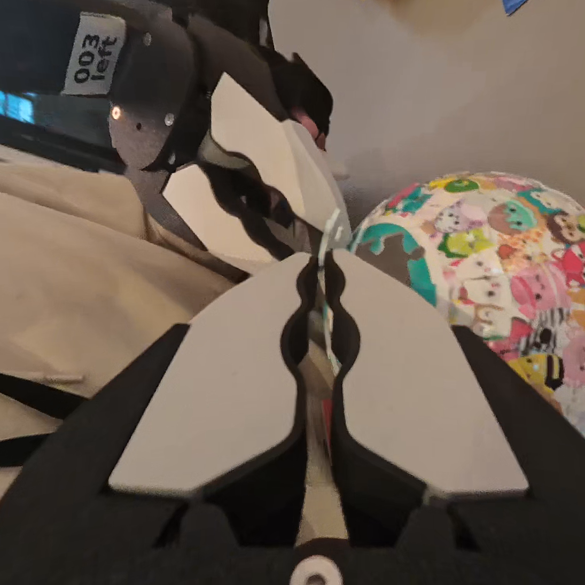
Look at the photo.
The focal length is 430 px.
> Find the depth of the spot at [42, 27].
About 176 millimetres
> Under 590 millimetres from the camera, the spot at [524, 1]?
Yes
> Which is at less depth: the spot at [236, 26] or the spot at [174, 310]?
The spot at [174, 310]
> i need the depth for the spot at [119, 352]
About 342 millimetres
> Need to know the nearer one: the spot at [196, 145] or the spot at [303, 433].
The spot at [303, 433]
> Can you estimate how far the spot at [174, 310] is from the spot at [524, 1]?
About 342 millimetres
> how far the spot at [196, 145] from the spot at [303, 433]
About 183 millimetres
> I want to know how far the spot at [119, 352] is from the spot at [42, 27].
About 227 millimetres
